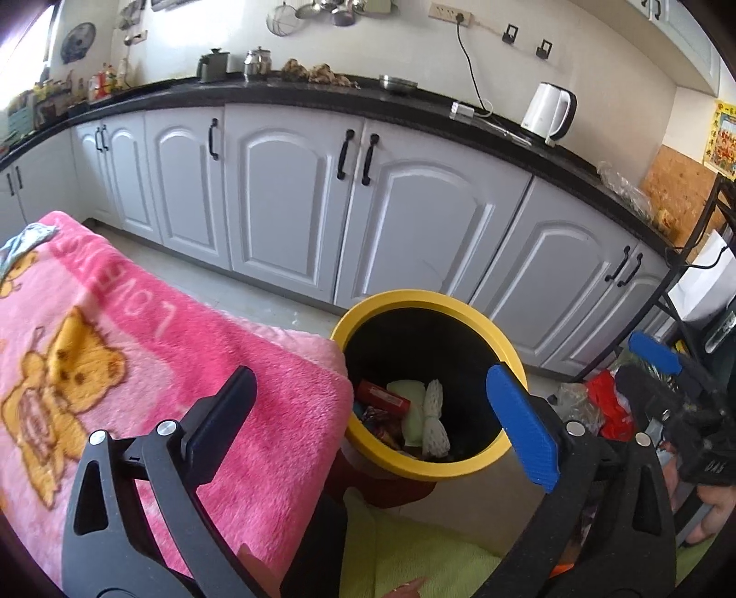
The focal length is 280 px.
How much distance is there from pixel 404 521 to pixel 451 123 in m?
0.669

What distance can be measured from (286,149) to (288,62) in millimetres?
543

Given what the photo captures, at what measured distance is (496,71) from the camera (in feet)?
2.441

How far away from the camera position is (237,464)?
0.168 meters

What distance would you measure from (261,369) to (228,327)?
0.060 m

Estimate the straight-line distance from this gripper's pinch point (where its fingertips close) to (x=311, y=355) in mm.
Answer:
145

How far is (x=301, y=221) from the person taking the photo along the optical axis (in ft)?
2.480

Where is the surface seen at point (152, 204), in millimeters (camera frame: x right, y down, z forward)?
(-863, -354, 849)

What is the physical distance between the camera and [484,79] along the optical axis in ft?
2.560

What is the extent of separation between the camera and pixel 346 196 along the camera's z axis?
0.674 meters

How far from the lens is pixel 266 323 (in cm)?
94.7

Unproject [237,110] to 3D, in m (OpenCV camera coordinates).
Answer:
(-0.340, -0.474, 0.567)

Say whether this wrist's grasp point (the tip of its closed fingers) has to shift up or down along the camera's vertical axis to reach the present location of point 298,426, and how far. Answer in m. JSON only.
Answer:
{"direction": "down", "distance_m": 0.072}

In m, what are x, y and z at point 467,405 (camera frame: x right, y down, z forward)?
(0.170, 0.193, 0.439)

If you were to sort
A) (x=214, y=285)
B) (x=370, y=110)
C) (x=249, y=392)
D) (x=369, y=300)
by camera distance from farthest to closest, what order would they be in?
(x=214, y=285), (x=370, y=110), (x=369, y=300), (x=249, y=392)

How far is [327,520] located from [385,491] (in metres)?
0.237

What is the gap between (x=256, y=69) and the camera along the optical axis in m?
0.728

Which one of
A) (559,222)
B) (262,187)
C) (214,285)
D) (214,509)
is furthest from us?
(214,285)

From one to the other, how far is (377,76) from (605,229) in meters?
0.961

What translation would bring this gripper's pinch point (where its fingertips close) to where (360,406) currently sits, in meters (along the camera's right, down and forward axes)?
(-0.012, 0.157, 0.322)

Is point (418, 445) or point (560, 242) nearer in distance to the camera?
point (418, 445)

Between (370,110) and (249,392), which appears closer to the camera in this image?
(249,392)

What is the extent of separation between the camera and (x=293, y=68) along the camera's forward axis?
0.780 m

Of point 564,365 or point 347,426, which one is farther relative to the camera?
point 564,365

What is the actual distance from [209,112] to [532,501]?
146.7 cm

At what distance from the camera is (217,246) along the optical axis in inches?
35.59

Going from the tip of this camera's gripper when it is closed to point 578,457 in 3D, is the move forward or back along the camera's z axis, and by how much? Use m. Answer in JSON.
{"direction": "back", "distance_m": 0.080}
